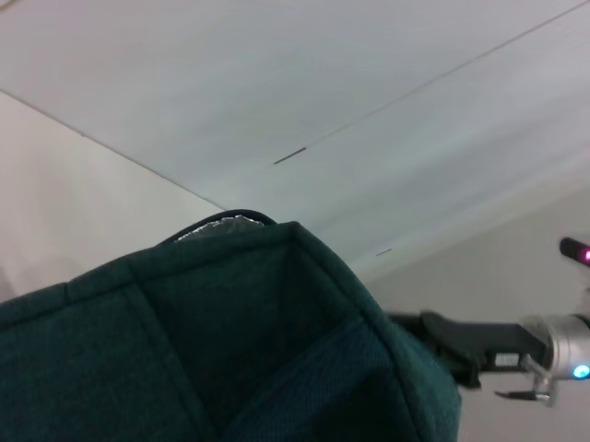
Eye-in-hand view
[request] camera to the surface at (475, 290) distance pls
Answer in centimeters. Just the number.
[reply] 150
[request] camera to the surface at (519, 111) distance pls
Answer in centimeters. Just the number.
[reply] 78
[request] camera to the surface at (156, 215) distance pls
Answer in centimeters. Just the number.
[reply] 58
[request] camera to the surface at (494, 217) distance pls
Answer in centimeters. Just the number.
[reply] 138
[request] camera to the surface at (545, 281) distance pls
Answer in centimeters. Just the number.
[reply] 145
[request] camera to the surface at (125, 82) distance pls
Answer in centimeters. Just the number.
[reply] 45
